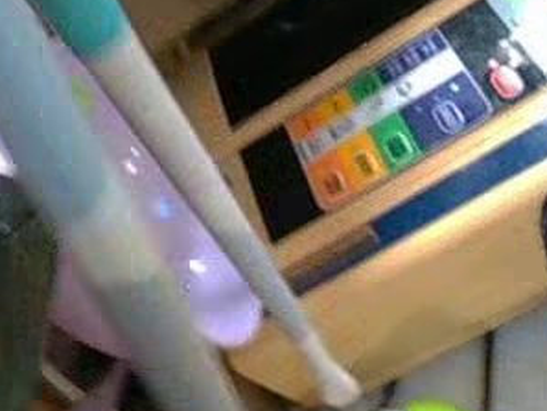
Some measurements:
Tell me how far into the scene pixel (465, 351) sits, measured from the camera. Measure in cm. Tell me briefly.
From the viewpoint of this photo, pixel (465, 351) is 47.6 cm away.
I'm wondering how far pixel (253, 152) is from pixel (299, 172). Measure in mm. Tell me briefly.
Between pixel (299, 172) and pixel (253, 152), the distance is 36 mm.
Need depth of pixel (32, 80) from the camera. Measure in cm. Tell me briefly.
The depth of pixel (32, 80) is 6.0 cm.
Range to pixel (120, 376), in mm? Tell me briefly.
Measured from the camera, pixel (120, 376) is 274 mm away.
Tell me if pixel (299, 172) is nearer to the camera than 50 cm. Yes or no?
Yes.
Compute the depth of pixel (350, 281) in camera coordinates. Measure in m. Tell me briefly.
The distance from the camera to pixel (350, 281) is 0.363 m.
